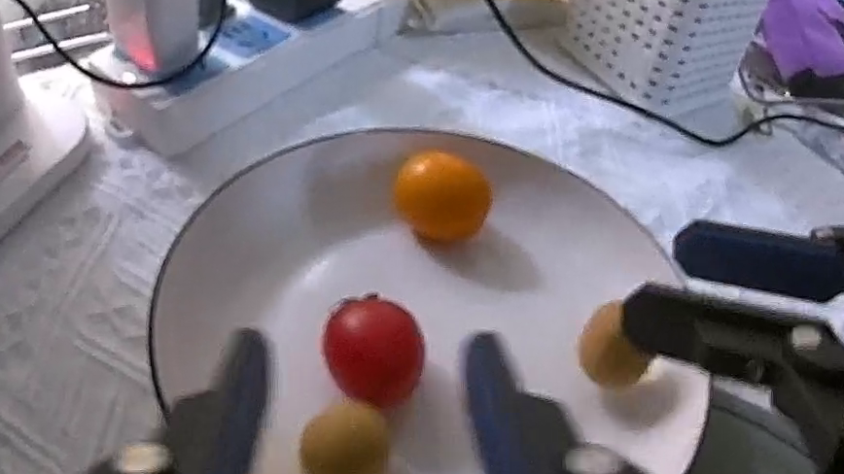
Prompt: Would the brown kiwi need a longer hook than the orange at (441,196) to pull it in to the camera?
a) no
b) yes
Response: a

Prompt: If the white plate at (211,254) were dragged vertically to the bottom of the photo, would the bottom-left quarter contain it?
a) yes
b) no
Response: a

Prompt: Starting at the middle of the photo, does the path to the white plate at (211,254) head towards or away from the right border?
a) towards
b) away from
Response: b

